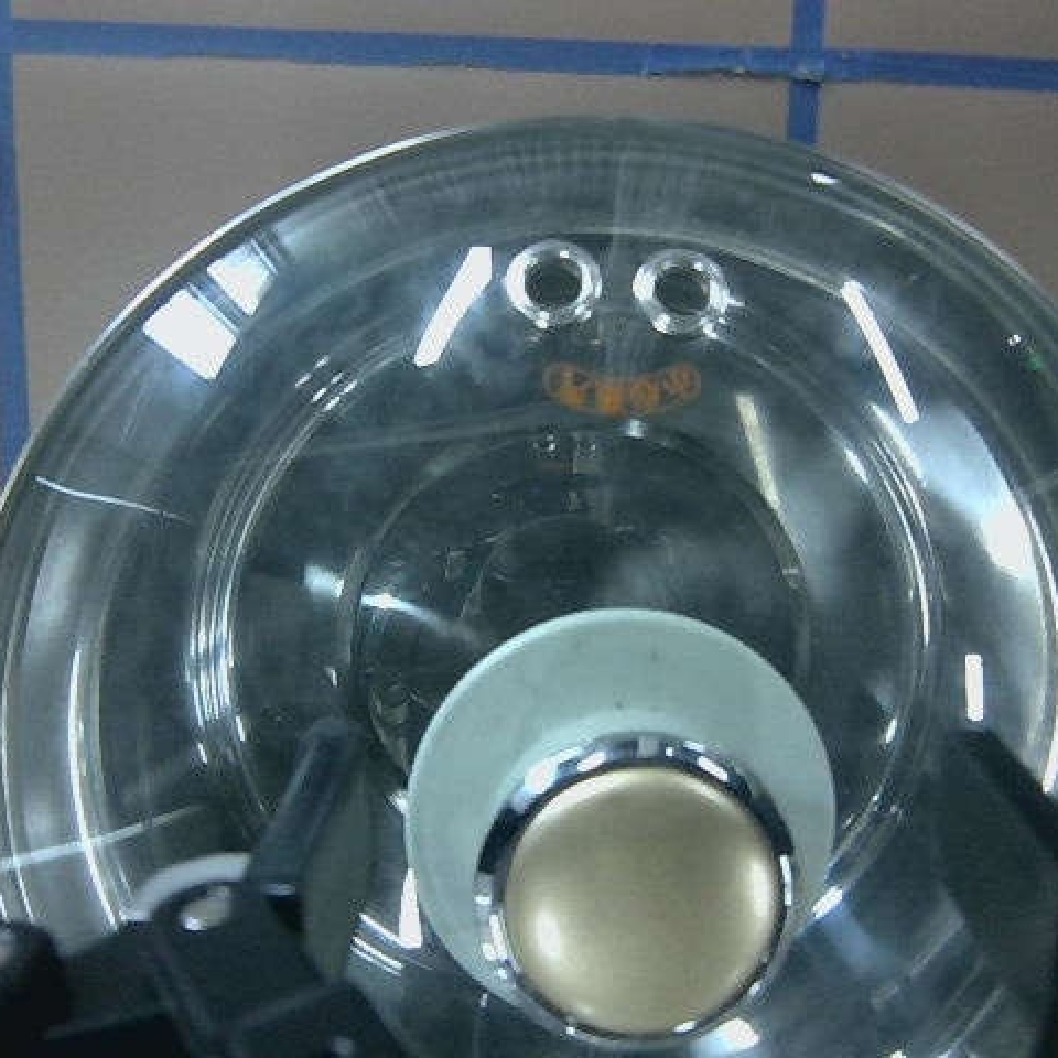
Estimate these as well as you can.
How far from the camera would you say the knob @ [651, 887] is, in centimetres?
Approximately 13.6 centimetres.

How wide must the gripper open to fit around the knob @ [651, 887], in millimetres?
37 millimetres, roughly.

